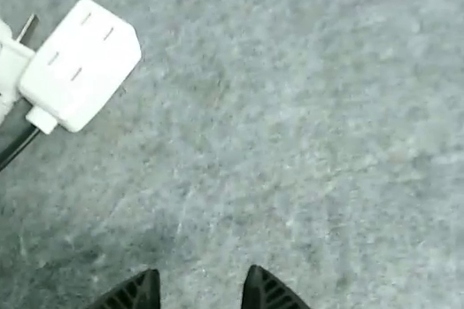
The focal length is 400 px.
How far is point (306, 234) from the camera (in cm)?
16.7
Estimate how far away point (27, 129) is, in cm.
17.9
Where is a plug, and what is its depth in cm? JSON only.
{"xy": [89, 54], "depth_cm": 16.2}
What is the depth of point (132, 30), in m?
0.164
